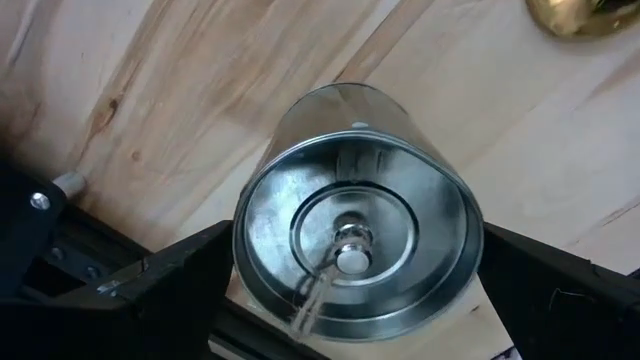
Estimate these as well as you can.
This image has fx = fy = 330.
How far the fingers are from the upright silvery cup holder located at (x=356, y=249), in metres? Around 0.015 m to the upright silvery cup holder located at (x=356, y=249).
